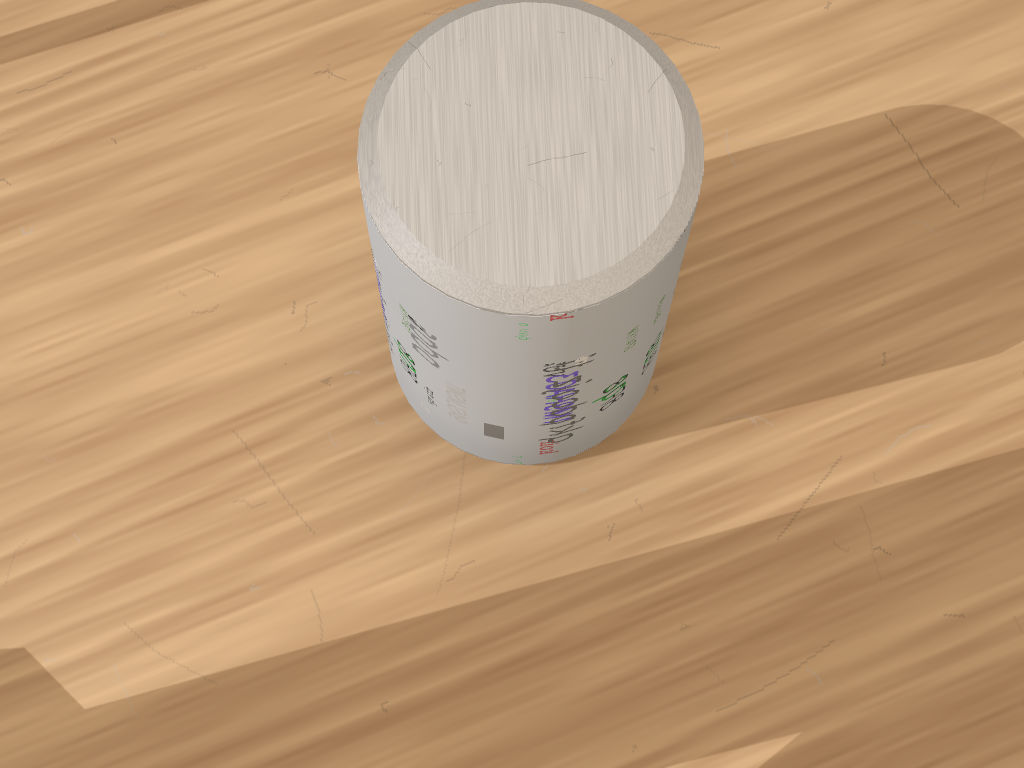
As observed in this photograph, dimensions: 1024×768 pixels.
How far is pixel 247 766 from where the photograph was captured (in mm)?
452

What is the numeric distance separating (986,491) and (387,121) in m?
0.190

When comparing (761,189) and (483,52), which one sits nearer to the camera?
(483,52)

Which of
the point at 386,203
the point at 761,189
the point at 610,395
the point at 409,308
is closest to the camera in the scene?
the point at 386,203

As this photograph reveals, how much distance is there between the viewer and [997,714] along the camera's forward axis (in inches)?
17.98

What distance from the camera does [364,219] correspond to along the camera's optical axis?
0.491 meters

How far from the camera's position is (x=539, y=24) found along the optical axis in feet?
1.221

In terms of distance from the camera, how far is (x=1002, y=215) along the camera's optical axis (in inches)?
19.39

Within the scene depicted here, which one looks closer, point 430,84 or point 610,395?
point 430,84

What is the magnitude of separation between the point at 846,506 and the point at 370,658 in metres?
0.120

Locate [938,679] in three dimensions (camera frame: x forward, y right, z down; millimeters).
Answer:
(459, 101, 70)

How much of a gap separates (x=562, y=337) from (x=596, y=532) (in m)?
0.104

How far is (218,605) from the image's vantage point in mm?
463

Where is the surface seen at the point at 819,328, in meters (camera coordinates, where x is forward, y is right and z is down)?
(0.484, 0.077, -0.014)

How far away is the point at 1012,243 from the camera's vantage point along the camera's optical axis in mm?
490

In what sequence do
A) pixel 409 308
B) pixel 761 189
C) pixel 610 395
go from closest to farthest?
1. pixel 409 308
2. pixel 610 395
3. pixel 761 189

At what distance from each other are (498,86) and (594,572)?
0.142m

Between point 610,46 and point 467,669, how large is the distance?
0.161 m

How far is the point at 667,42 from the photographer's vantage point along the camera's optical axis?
0.506 meters

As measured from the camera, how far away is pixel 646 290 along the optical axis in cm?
37.3

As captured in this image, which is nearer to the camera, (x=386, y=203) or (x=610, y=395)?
(x=386, y=203)

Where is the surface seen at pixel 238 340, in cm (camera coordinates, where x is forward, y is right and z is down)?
(48.2, -6.8, -1.1)

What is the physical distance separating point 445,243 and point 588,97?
40mm
